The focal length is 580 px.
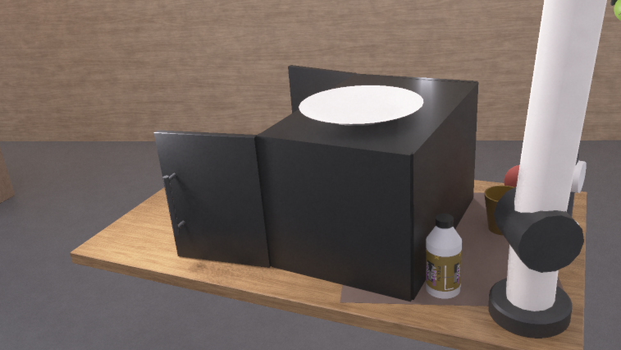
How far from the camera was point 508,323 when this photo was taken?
3.020ft

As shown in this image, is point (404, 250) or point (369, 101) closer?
point (404, 250)

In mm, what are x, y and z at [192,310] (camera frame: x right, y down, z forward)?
(-482, 554, 2365)

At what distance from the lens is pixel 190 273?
115.2 centimetres

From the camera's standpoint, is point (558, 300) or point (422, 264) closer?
point (558, 300)

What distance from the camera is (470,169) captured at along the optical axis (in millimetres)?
1281

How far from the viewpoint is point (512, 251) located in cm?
90.9

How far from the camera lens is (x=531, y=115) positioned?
2.681ft

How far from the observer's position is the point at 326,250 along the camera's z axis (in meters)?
1.06

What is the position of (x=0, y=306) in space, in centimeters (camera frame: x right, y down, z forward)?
(-133.5, 56.7, 249.0)

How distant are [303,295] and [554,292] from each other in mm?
423

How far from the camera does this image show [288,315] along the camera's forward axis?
2291 mm

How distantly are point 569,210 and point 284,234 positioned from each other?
1.817 feet

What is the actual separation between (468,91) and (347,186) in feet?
1.24

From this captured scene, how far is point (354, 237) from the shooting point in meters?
1.02

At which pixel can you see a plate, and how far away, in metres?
(361, 104), 1.141 metres

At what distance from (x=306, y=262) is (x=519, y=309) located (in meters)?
0.39

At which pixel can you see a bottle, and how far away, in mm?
(443, 259), 986 mm

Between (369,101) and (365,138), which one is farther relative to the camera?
(369,101)
